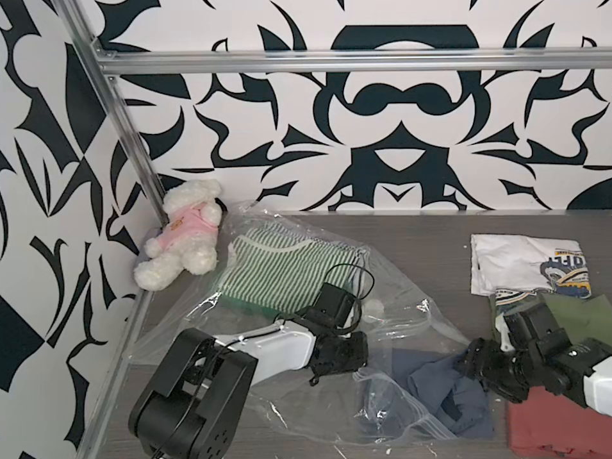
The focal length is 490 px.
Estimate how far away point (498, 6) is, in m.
0.89
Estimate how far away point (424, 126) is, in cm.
108.7
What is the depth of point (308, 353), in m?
0.69
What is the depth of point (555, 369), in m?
0.62
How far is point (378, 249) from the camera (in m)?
1.11
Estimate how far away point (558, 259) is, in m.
1.11
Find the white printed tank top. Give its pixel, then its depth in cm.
(498, 262), 111.0 cm
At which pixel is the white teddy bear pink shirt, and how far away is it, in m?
(188, 240), 1.044 m
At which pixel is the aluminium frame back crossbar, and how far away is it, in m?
(404, 59), 0.976 m
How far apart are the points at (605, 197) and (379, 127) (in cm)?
61.1
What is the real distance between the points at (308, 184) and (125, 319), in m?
0.52
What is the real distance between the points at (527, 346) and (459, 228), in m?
0.62
